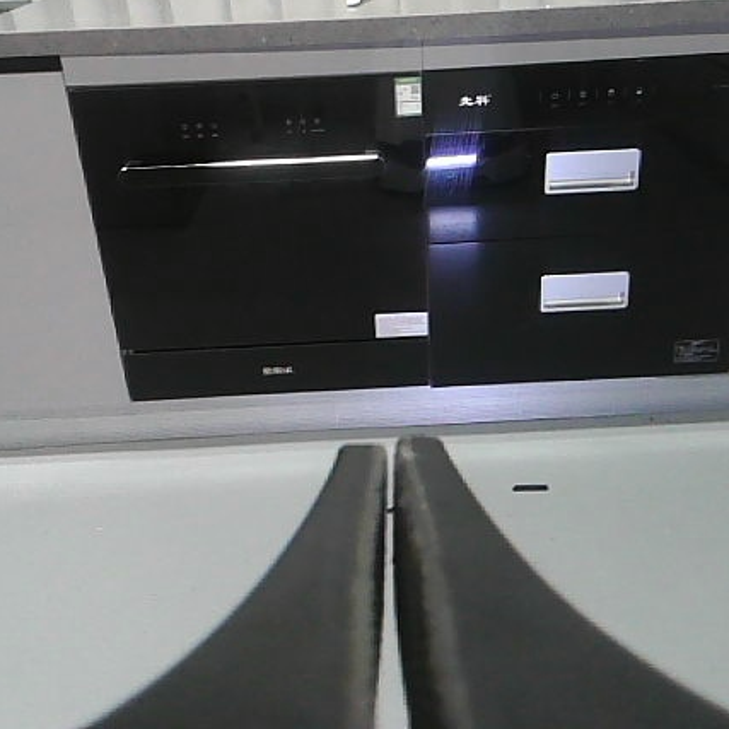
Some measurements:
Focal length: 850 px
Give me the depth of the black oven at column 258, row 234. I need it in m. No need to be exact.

1.50 m

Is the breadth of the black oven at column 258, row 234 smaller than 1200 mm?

Yes

